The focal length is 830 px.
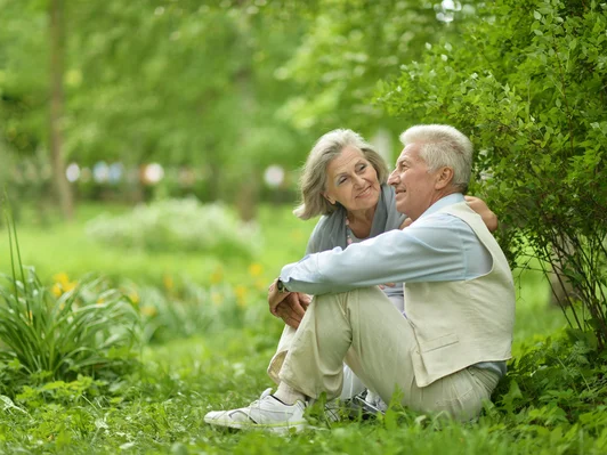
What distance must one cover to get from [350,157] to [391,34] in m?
4.96

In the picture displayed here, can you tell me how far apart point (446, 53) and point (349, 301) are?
1.63m

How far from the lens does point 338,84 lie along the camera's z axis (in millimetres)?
9595

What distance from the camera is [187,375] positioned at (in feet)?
17.9

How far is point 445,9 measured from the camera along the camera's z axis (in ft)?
19.0

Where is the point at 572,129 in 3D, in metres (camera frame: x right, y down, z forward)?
(1.20, -0.44, 3.70)

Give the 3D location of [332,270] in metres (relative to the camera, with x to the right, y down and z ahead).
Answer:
(0.11, 0.17, 3.23)

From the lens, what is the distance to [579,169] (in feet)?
11.4

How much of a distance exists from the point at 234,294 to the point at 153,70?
9720 mm

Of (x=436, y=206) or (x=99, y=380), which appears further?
(x=99, y=380)

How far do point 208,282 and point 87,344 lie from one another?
18.2 ft

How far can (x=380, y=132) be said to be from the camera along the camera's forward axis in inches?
556

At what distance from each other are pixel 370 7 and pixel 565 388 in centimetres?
534

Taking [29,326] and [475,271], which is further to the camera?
[29,326]

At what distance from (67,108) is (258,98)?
6.08 meters

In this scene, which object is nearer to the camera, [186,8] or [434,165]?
[434,165]

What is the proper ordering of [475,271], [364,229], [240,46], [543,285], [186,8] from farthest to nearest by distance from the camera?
[240,46] > [543,285] > [186,8] > [364,229] > [475,271]

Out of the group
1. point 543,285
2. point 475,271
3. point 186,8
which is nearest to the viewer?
point 475,271

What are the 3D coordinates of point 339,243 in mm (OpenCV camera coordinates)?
(183, 81, 4223)

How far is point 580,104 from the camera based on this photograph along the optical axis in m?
3.70

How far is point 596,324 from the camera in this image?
13.0 ft

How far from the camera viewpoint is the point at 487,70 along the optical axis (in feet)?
13.2

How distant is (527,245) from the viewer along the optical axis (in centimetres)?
396
